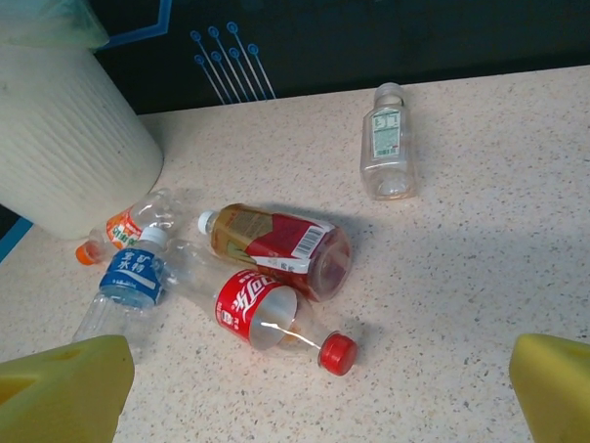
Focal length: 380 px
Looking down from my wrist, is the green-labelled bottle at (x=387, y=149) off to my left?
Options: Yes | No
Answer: No
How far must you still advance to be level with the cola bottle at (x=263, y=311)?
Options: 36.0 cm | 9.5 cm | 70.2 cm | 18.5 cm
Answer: 18.5 cm
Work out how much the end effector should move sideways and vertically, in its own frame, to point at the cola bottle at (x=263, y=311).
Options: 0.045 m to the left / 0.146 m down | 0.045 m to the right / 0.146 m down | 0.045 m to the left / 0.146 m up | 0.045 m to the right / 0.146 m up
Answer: 0.045 m to the left / 0.146 m down
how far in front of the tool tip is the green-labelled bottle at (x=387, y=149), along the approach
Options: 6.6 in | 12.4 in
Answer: 12.4 in
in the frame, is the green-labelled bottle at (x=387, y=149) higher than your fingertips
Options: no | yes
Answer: yes
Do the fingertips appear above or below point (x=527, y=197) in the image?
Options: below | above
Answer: below
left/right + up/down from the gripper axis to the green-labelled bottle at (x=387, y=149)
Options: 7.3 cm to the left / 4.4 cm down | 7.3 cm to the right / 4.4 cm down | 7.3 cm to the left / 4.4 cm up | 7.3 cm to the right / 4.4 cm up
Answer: 7.3 cm to the right / 4.4 cm down
